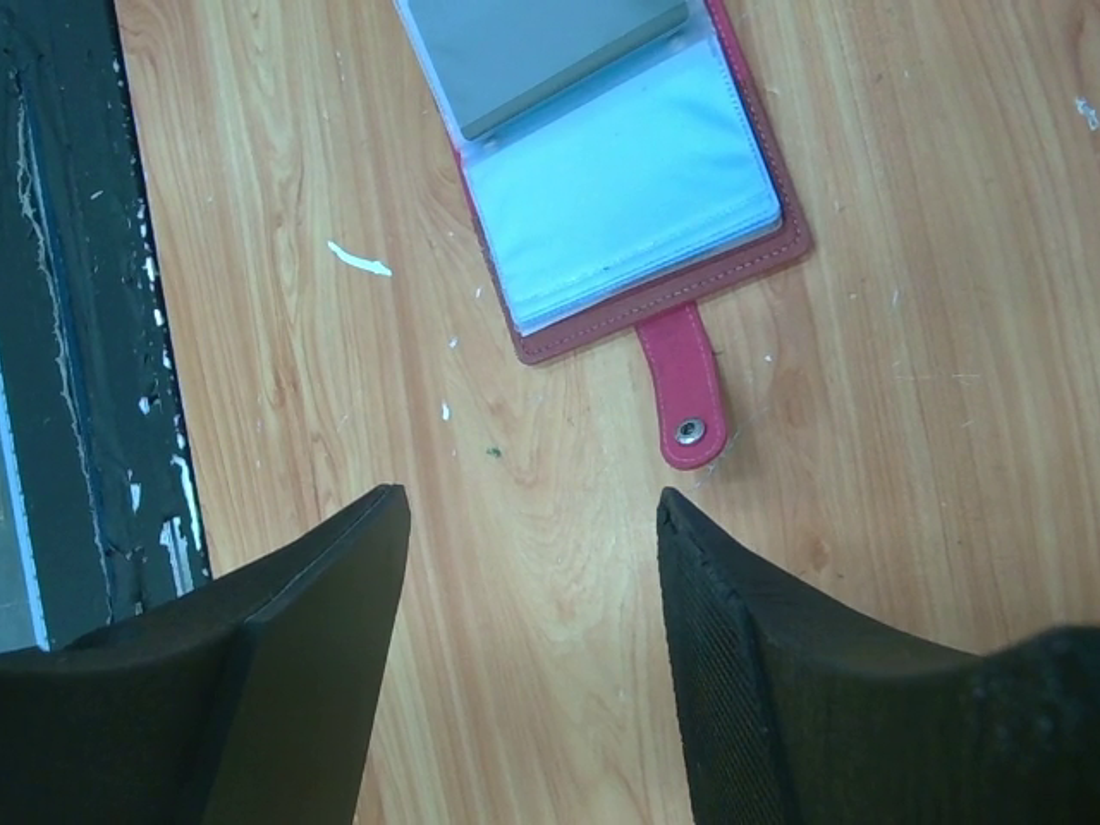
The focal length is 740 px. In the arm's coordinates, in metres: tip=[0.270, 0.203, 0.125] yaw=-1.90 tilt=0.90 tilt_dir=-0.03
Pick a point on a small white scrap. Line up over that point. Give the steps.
Small white scrap: at (349, 258)
Spot straight below the gripper: (651, 460)
Error right in the image ≈ -0.125 m
Error up in the image ≈ 0.077 m
Image right, in the arm's axes = (cos(yaw), sin(yaw)) = (cos(-1.90), sin(-1.90)) = (-0.323, -0.946)
Image up, in the arm's axes = (-sin(yaw), cos(yaw)) = (0.946, -0.323)
Move = error right × image right + error up × image up = -0.125 × (-0.323, -0.946) + 0.077 × (0.946, -0.323) = (0.113, 0.093) m
Target = tip + move = (0.270, 0.203) + (0.113, 0.093) = (0.383, 0.296) m
Length of the move = √(0.113² + 0.093²) = 0.146 m
Lined up to begin with (within 0.02 m)? 0.146 ≥ 0.02, so no
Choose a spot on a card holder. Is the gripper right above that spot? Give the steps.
Card holder: at (628, 188)
Spot straight below the gripper: (651, 460)
Error right in the image ≈ -0.005 m
Error up in the image ≈ 0.089 m
Image right, in the arm's axes = (cos(yaw), sin(yaw)) = (cos(-1.90), sin(-1.90)) = (-0.323, -0.946)
Image up, in the arm's axes = (-sin(yaw), cos(yaw)) = (0.946, -0.323)
Move = error right × image right + error up × image up = -0.005 × (-0.323, -0.946) + 0.089 × (0.946, -0.323) = (0.086, -0.024) m
Target = tip + move = (0.270, 0.203) + (0.086, -0.024) = (0.356, 0.179) m
Length of the move = √(0.086² + (-0.024)²) = 0.089 m
Lined up (within 0.02 m)? 0.089 ≥ 0.02, so no
